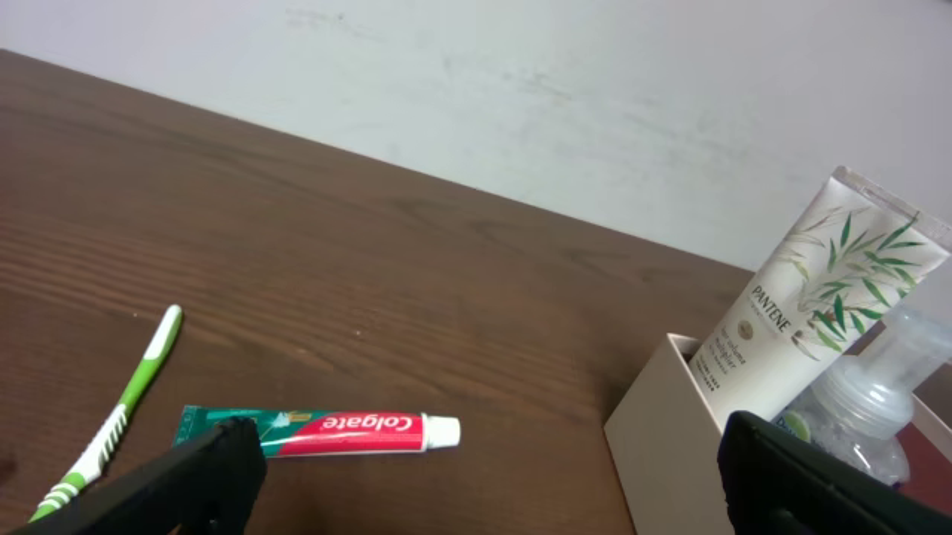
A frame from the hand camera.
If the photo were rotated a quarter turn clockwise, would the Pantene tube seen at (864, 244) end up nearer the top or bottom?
bottom
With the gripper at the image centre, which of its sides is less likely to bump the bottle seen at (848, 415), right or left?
left
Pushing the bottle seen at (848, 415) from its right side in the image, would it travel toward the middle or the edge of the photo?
the middle
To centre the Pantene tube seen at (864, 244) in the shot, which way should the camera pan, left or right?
right
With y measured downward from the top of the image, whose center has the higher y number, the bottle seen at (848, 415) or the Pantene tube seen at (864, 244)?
the bottle
